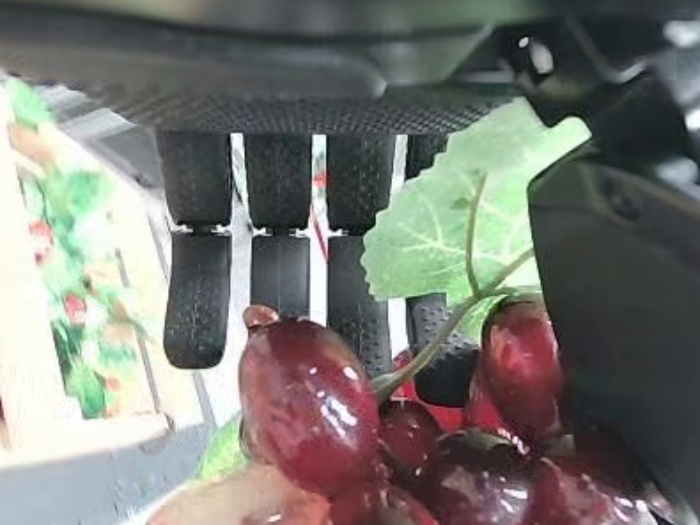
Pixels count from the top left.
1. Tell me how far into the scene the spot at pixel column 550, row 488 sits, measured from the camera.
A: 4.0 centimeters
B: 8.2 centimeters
B
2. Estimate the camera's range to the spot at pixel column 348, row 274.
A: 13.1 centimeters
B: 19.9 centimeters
A
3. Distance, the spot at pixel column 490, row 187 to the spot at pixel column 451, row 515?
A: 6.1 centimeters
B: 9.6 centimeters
A
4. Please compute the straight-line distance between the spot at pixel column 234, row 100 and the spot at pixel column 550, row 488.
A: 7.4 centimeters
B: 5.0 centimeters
A
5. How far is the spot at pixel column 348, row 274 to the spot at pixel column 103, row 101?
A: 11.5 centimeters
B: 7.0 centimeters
B
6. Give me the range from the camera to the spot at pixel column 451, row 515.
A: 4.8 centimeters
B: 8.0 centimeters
B
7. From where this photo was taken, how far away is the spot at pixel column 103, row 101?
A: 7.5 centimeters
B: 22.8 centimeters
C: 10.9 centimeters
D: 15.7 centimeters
A
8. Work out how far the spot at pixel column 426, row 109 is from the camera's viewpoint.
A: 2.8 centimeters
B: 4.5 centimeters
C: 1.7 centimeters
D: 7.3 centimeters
D
